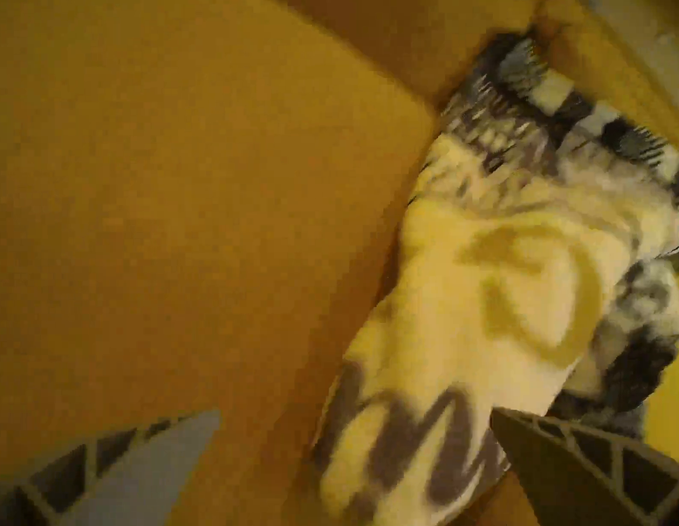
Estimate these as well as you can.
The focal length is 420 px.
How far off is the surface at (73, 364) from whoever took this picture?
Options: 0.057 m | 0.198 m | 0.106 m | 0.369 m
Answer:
0.198 m
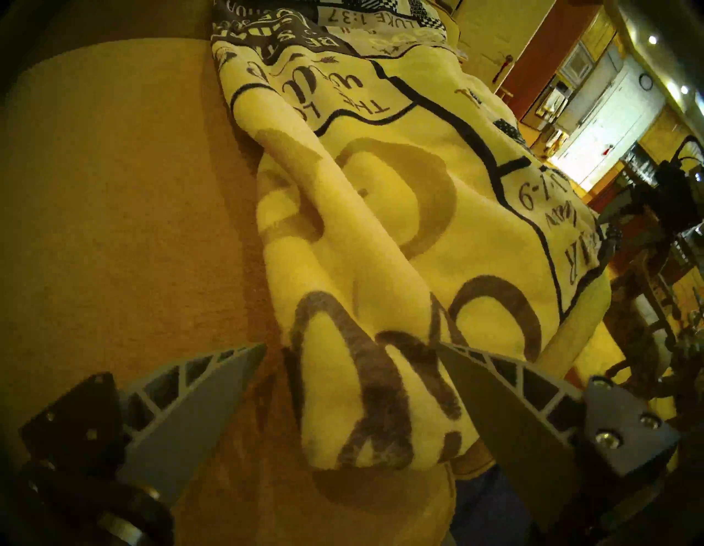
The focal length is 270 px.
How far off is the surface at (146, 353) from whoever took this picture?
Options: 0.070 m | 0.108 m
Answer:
0.108 m
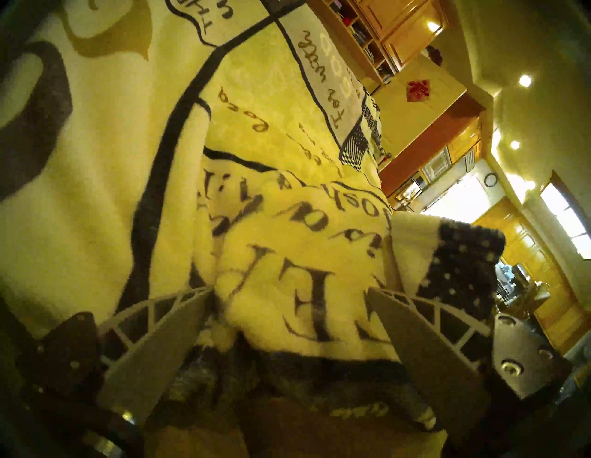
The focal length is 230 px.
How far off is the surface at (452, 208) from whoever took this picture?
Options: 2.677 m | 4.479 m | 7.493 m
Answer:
4.479 m
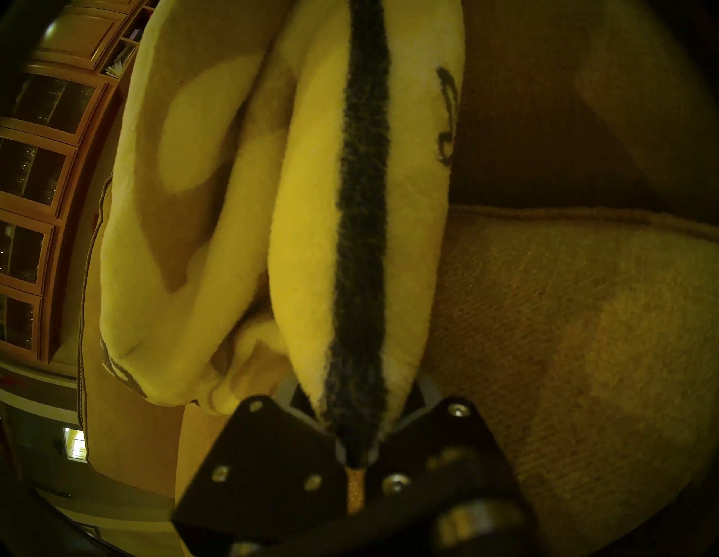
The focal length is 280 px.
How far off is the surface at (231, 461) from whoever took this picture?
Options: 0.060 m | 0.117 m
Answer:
0.060 m
